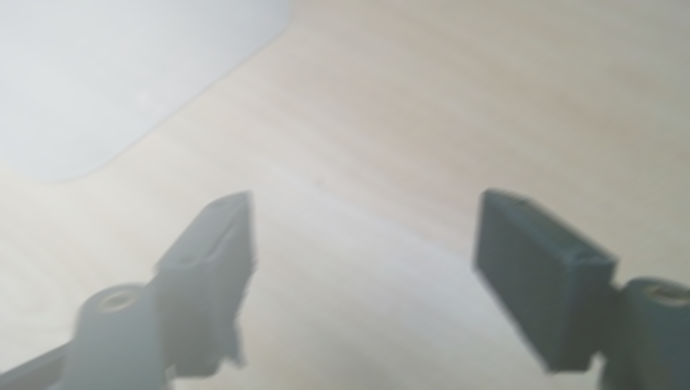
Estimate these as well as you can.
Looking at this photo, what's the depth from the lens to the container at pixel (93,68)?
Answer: 0.193 metres
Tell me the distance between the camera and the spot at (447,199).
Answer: 0.183 metres
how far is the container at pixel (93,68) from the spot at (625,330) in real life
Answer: 0.235 metres
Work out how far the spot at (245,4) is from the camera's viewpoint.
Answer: 0.233 metres
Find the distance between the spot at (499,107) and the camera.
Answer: 0.218 metres
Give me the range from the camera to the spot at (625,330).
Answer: 0.063 metres
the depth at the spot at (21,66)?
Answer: 0.188 metres
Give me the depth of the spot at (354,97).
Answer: 0.207 metres
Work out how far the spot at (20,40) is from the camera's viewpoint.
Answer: 0.197 metres
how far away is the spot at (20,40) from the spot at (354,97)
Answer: 0.179 metres
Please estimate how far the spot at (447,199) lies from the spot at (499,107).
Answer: 0.073 metres
